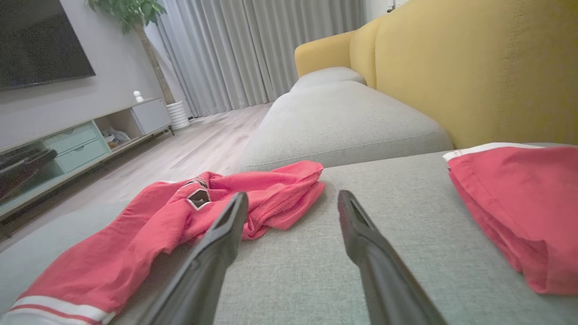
Input: Which is closer to where the photo was taken from, point (143,160) or point (112,55)?
A) point (143,160)
B) point (112,55)
Output: A
Input: Which is closer to where the photo was taken from, point (314,173) or point (174,48)?
A) point (314,173)
B) point (174,48)
Output: A
Input: Which is closer to where the photo was taken from, point (114,266) or point (81,76)?
A) point (81,76)
B) point (114,266)
Output: B
Input: Please report the distance between the lens and point (110,67).
A) 22 feet
B) 37 feet
C) 13 feet
D) 8 feet
Output: D
Input: Please give distance of point (81,76) from point (174,48).
A) 2 feet
B) 3 feet
C) 1 foot
D) 5 feet
Output: D
